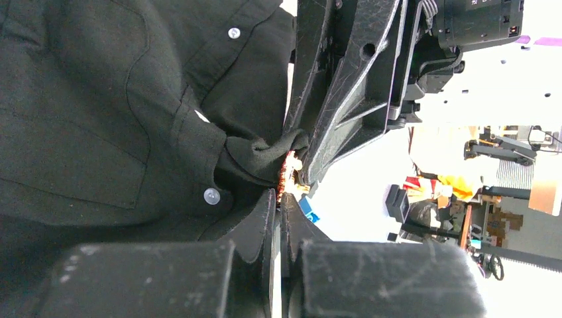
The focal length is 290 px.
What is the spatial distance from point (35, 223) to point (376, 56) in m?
0.23

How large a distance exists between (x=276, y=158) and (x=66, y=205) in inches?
5.45

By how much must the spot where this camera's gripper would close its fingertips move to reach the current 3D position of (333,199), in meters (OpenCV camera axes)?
(0.105, 0.059, 0.410)

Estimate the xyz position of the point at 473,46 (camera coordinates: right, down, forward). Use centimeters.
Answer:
(14.9, -8.9, 22.0)

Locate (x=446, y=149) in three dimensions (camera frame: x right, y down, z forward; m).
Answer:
(0.563, -0.036, 0.969)

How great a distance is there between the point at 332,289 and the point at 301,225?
63 millimetres

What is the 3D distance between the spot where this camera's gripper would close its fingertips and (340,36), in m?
0.11

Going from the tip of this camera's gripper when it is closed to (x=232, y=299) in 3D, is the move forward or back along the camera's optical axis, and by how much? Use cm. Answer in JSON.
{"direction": "back", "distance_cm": 10.7}

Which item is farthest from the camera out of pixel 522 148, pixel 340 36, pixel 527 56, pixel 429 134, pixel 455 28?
pixel 522 148

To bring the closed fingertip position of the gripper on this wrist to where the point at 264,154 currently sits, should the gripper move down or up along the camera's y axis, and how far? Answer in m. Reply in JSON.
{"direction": "up", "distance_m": 0.021}

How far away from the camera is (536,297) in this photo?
10.315 ft

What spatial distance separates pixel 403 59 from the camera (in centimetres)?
18.9

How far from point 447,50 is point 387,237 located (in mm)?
703

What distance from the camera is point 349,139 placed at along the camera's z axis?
0.639 feet

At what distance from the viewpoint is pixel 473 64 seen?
11.74 inches

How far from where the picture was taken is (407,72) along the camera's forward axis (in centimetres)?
19.5

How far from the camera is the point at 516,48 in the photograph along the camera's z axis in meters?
0.27

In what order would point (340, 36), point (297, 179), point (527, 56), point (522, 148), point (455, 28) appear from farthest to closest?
point (522, 148)
point (527, 56)
point (455, 28)
point (340, 36)
point (297, 179)

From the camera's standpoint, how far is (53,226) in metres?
0.18

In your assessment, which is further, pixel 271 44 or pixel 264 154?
pixel 271 44

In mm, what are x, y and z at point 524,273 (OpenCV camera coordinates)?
(2872, 1344, 3342)

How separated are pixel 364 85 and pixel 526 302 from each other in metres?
4.31

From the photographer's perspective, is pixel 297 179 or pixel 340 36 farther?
pixel 340 36

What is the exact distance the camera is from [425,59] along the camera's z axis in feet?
0.80

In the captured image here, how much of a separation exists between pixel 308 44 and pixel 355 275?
0.547 ft

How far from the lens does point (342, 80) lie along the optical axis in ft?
0.54

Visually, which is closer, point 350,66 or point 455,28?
point 350,66
